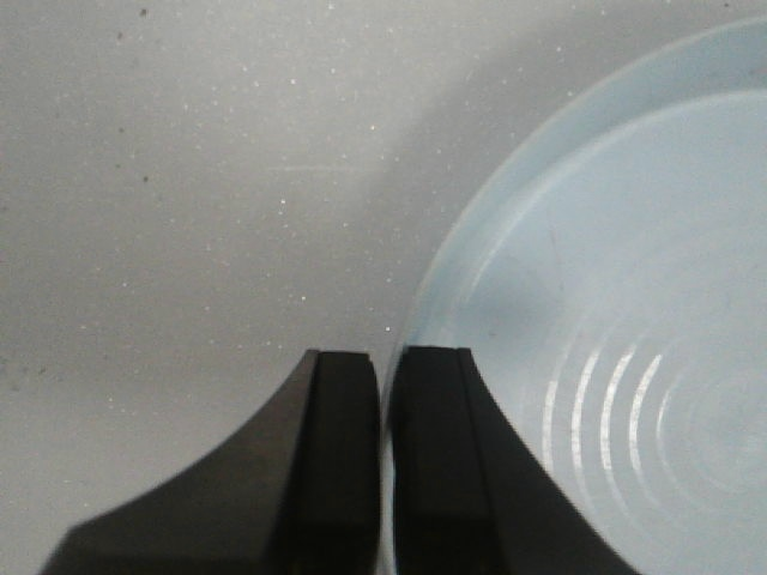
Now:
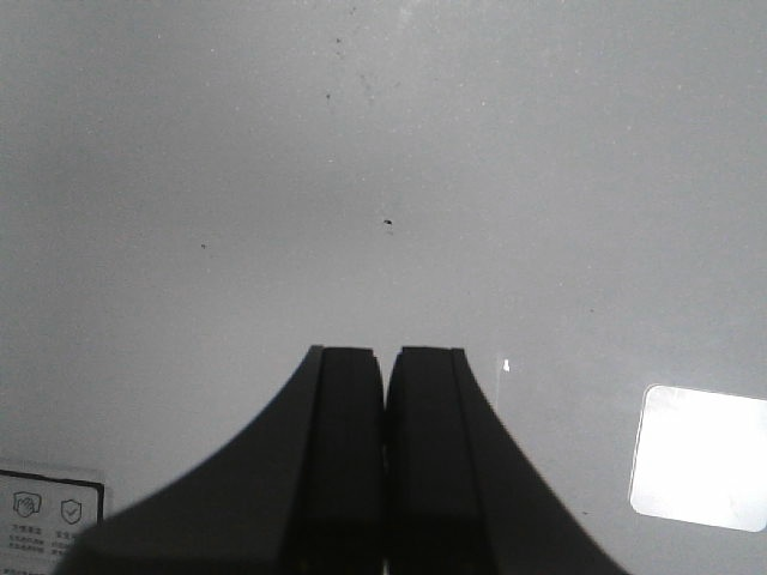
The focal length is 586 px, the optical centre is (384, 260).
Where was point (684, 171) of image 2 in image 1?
hidden
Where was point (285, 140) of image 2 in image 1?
out of view
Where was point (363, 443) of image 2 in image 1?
on the gripper
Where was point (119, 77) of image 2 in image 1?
out of view
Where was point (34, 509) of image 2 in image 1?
out of view
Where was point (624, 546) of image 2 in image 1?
out of view
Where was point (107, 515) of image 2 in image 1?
out of view
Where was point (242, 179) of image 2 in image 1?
out of view
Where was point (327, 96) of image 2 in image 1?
out of view
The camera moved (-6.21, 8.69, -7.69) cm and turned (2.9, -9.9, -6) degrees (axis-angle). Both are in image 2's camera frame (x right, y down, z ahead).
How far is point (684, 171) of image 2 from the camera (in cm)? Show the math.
Match in image 1: hidden, so can't triangulate
Depth by eye ~ 20.9 cm
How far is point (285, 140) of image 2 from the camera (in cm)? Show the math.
Match in image 1: out of view, so can't triangulate
Depth by eye ~ 22.6 cm
